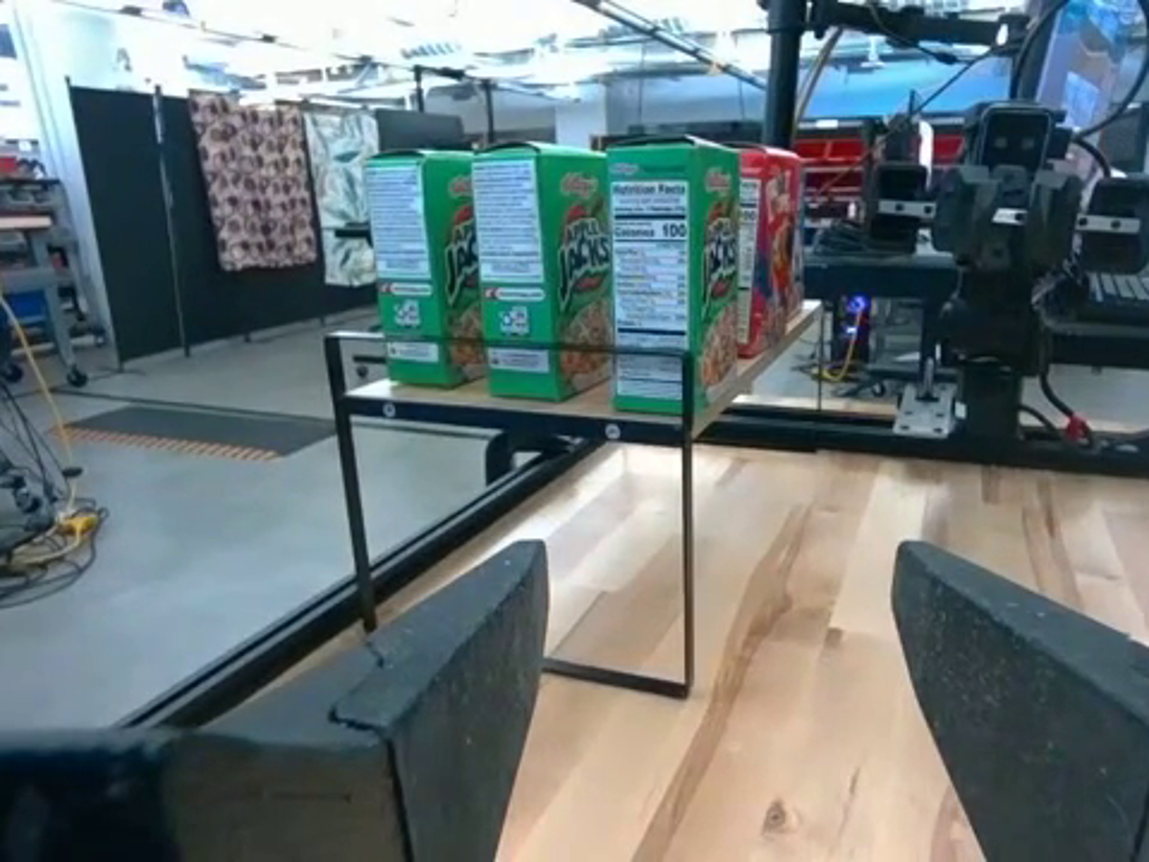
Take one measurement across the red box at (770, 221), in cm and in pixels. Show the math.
Real span ≈ 12.0 cm
Edges: (770, 149), (770, 343)
Apparent span = 343 - 149 = 194 px
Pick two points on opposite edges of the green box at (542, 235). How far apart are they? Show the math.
Real span ≈ 11.9 cm
Edges: (537, 145), (553, 398)
Apparent span = √((553 - 537)² + (398 - 145)²) = 254 px
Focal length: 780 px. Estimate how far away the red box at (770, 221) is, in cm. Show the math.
Depth = focal length × real span / apparent span = 780 × 12.0 / 194 = 48.2 cm
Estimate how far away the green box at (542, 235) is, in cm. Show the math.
Depth = focal length × real span / apparent span = 780 × 11.9 / 254 = 36.5 cm
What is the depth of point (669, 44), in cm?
473.1
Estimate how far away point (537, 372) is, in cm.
38.7
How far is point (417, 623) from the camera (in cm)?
7.8
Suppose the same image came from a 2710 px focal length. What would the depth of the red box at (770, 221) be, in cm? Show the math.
Depth = focal length × real span / apparent span = 2710 × 12.0 / 194 = 167.6 cm
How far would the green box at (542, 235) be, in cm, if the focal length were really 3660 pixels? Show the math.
Depth = focal length × real span / apparent span = 3660 × 11.9 / 254 = 171.5 cm
